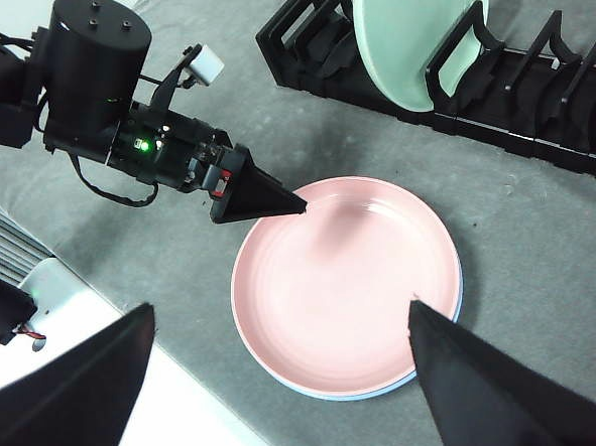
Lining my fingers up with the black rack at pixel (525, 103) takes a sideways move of 0.23 m right.
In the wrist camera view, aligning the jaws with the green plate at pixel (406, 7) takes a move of 0.12 m right and 0.09 m up.
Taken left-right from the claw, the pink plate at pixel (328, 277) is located 0.04 m right.
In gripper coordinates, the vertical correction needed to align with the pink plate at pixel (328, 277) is 0.15 m down.
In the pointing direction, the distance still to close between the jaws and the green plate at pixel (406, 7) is 0.37 m.
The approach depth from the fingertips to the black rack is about 0.33 m.
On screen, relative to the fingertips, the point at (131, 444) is lower.
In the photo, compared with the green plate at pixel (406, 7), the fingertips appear lower.
